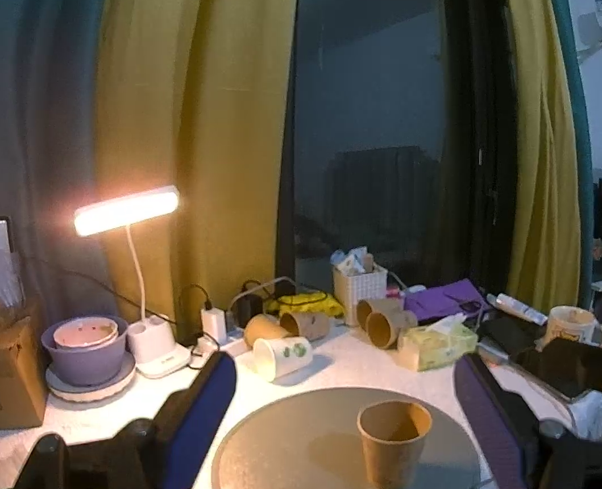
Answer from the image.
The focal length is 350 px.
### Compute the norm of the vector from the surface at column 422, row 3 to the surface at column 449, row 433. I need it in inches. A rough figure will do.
57 inches

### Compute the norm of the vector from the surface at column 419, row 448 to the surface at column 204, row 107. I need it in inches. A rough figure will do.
24 inches

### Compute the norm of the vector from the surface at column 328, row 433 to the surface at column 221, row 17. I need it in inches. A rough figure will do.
28 inches

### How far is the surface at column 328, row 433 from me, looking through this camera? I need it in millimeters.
402 millimeters

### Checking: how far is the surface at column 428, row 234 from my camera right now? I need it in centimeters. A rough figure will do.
128 centimeters

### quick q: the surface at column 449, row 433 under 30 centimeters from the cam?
no

